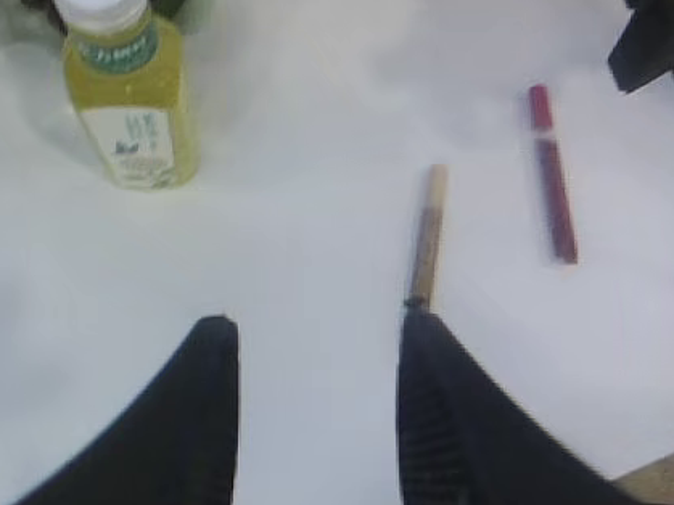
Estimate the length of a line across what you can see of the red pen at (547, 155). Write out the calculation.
True span ≈ 12.8 cm
Edge pixels: (535, 85), (567, 262)
Span in the image = sqrt((567 - 535)^2 + (262 - 85)^2) = 180 px
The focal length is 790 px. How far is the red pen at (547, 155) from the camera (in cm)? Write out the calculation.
Depth = focal length * true span / span in the image = 790 * 12.8 / 180 = 56.2 cm
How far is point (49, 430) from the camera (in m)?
0.47
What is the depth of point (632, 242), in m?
0.53
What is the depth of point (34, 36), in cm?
53.6
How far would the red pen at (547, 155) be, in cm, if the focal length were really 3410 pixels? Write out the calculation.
Depth = focal length * true span / span in the image = 3410 * 12.8 / 180 = 242.5 cm
